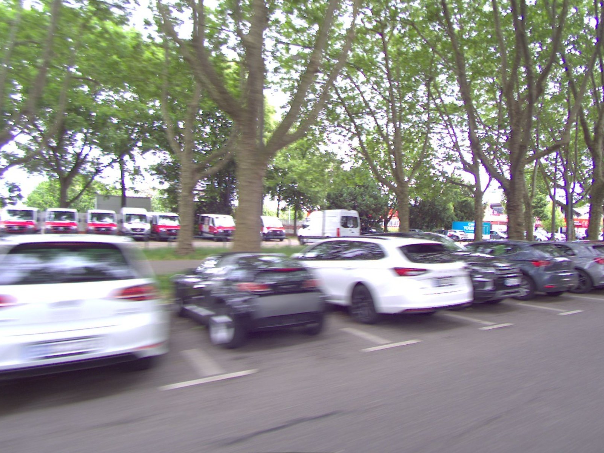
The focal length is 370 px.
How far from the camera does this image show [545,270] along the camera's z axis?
8859mm

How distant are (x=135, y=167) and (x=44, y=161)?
8.53 m

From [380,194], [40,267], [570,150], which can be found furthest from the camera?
[380,194]

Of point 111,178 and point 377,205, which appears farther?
point 377,205

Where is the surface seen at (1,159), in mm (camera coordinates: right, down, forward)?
(-11038, -2370, 13448)

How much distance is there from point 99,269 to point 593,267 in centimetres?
1184

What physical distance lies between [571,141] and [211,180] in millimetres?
34863

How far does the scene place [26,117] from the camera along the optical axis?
13.1m

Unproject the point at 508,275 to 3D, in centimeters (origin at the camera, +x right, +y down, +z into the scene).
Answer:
(415, 95, 756)

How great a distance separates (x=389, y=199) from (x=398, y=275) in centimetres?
4599

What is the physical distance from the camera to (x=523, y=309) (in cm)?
724

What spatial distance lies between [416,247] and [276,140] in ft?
18.1

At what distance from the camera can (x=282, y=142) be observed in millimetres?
11106

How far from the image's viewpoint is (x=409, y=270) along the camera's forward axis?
5768 millimetres

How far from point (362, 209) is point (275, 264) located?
1640 inches

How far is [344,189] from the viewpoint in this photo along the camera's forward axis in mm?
45914

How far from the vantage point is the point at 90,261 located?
338 centimetres

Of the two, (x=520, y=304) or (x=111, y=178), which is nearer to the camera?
(x=520, y=304)

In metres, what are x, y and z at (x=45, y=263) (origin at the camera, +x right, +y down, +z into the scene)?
(-2.23, 0.31, 3.19)

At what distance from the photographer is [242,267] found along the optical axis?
555 centimetres

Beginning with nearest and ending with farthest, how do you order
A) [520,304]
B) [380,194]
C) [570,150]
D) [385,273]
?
1. [385,273]
2. [520,304]
3. [570,150]
4. [380,194]

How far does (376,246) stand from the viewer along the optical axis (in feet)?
20.3

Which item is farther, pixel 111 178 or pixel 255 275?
pixel 111 178
